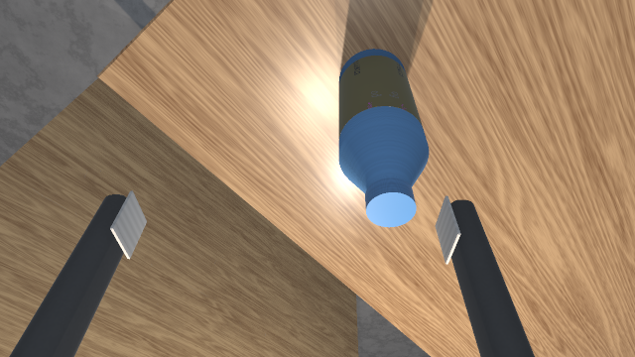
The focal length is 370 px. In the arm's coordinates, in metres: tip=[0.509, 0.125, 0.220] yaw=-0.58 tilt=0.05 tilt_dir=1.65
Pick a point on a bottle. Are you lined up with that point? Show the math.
Bottle: pixel (380, 135)
Going straight down, the gripper lands at: (319, 0)
Error right in the image ~ 0.045 m
Error up in the image ~ -0.046 m
Image right, in the arm's axes = (cos(yaw), sin(yaw)) = (cos(-0.58), sin(-0.58)) = (0.836, -0.548)
Image up, in the arm's axes = (-sin(yaw), cos(yaw)) = (0.548, 0.836)
Move = error right * image right + error up * image up = 0.045 * (0.836, -0.548) + (-0.046) * (0.548, 0.836) = (0.012, -0.063) m
Goal = tip + move = (0.509, 0.125) + (0.012, -0.063) = (0.521, 0.062) m
Length of the move = sqrt(0.012**2 + (-0.063)**2) = 0.064 m
Lined up (within 0.02 m)? 0.064 >= 0.02, so no
